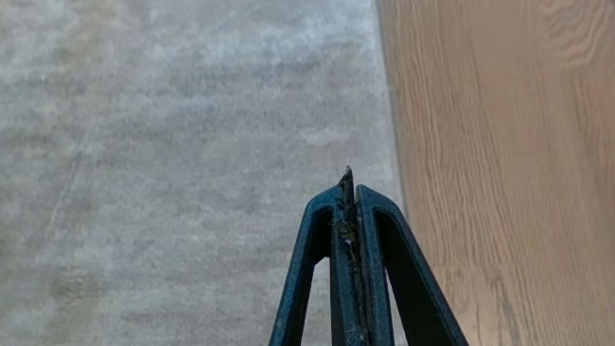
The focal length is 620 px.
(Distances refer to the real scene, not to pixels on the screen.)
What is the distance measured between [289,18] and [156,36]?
0.715 feet

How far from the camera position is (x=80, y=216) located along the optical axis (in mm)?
833

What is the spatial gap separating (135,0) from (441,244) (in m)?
0.65

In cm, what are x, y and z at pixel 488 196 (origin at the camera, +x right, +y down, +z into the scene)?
(24.9, 3.3, 84.6)

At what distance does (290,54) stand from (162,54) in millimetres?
204

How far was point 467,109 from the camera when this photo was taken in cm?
92.9

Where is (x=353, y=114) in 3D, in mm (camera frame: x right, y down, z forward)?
(67, -83, 918)

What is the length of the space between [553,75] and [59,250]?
76.8 cm

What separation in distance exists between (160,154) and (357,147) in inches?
11.13

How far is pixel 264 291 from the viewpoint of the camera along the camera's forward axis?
0.76 metres

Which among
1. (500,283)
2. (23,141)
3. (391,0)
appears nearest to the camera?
(500,283)

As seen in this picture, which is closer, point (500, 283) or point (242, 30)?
point (500, 283)

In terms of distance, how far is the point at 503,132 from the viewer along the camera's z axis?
904 millimetres

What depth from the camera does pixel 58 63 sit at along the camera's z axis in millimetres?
984

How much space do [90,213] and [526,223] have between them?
0.59 metres

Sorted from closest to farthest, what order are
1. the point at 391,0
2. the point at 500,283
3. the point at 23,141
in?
the point at 500,283 → the point at 23,141 → the point at 391,0

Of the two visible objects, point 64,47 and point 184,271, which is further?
point 64,47

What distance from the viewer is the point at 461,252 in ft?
2.62

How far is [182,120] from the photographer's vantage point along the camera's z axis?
920 millimetres

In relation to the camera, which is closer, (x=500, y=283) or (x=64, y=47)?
(x=500, y=283)

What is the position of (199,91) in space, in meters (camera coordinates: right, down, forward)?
(-0.165, -0.122, 0.949)

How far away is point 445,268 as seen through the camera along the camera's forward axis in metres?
0.79

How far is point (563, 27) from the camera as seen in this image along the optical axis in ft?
3.34
